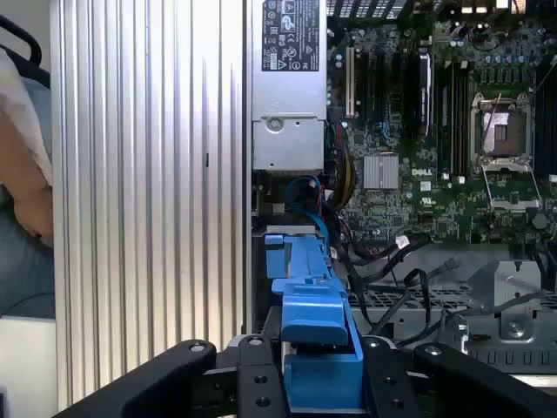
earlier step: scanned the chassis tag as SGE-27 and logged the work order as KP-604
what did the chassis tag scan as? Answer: SGE-27
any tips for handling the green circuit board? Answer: ground yourself and hold it by the edges
Quick one: depth of the spot at (x=15, y=193) in inches? Answer: 25.1 in
Is the blue carrier seen at (x=318, y=340) further back in the scene than the spot at (x=3, y=126)? Answer yes or no. Answer: no
Give me the range from the camera to the spot at (x=214, y=399). Measure in inches. Answer: 4.1 in
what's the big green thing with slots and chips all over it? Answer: a computer motherboard
Where along the depth axis is the spot at (x=192, y=317), counting from the camera in inches? Answer: 19.0 in
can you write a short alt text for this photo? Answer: a wrist camera looks down into an open dell computer next to a ridged metal surface.
